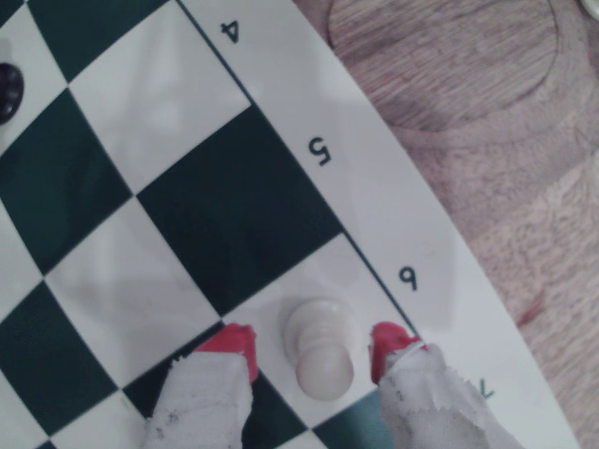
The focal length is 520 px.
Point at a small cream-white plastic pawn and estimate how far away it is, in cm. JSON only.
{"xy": [319, 345], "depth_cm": 10.0}
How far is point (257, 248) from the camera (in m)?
0.119
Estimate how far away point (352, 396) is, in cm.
12.3
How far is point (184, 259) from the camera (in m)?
0.119
